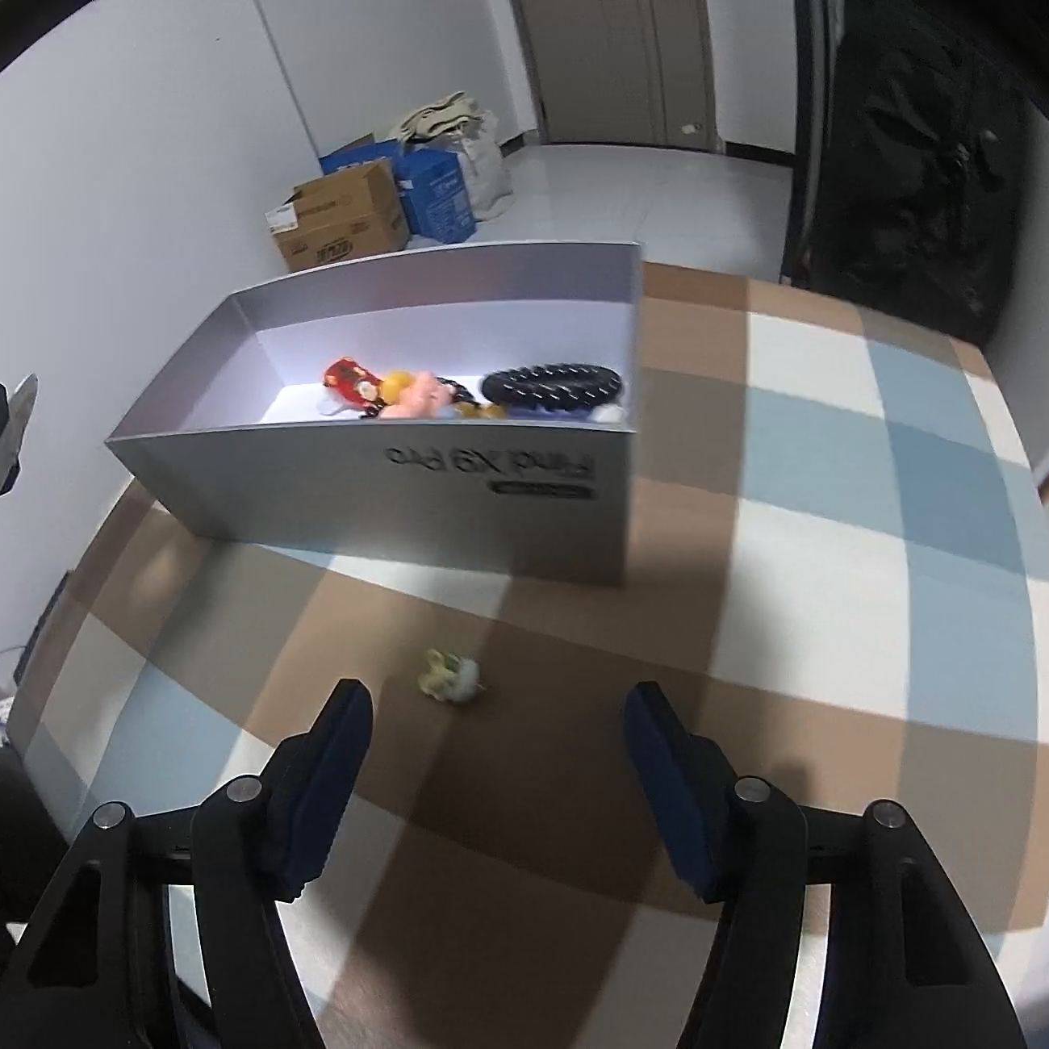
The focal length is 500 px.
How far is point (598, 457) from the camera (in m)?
0.099
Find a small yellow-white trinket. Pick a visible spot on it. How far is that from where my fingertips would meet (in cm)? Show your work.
Where the fingertips would meet: pixel (504, 698), depth ≈ 12.9 cm
Small yellow-white trinket: pixel (449, 674), depth ≈ 13.0 cm
Ahead = object depth - fingertip depth = 13.0 - 12.9 = 0.1 cm
Right of the fingertips ≈ -1.5 cm
Down from the fingertips ≈ -0.6 cm
Total distance = sqrt(ahead^2 + right^2 + down^2) = sqrt(0.1^2 + (-1.5)^2 + (-0.6)^2) = 1.6 cm
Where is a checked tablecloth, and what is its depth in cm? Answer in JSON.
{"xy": [851, 525], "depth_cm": 13.5}
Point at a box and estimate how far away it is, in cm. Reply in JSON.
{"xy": [407, 485], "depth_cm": 12.1}
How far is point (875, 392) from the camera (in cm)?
16.2
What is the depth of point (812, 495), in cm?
14.4
